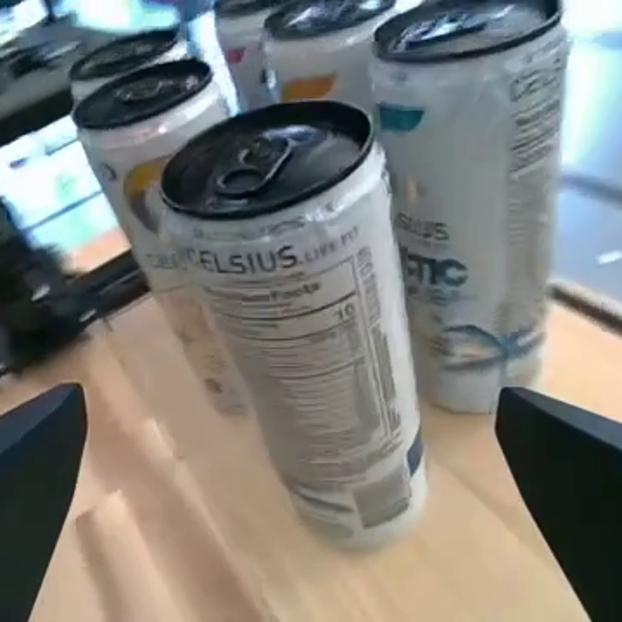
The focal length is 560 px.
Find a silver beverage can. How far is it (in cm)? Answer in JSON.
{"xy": [125, 54], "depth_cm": 24.0}
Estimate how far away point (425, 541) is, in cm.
21.0
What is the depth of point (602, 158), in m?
1.948
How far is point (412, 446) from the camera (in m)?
0.191
